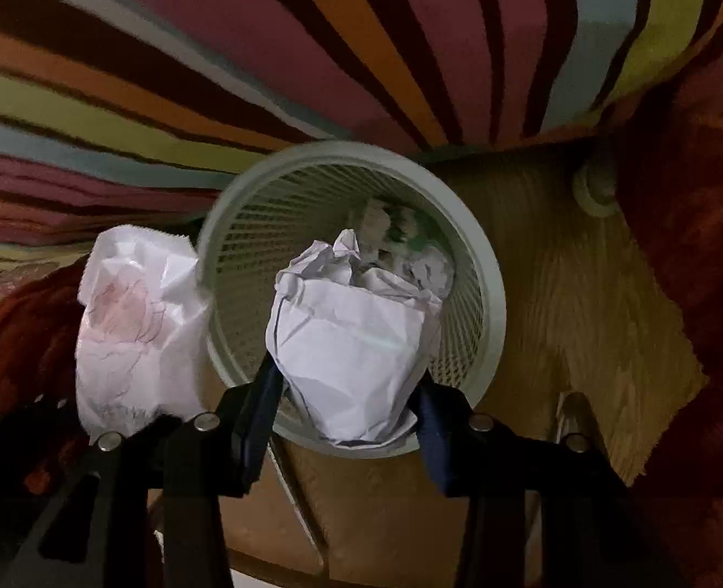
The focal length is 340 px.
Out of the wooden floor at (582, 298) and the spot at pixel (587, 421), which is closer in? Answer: The spot at pixel (587, 421)
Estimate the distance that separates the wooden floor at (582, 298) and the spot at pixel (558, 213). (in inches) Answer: 4.7 in
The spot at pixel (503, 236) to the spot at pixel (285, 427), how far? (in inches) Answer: 13.3 in
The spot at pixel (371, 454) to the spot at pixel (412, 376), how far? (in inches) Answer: 7.8 in
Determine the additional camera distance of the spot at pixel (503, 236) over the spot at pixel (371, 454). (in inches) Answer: 5.7 in
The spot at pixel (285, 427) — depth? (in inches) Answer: 11.0 in
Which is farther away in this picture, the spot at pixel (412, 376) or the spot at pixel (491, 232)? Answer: The spot at pixel (491, 232)
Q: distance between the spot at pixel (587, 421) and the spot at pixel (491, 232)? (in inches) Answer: 10.7 in
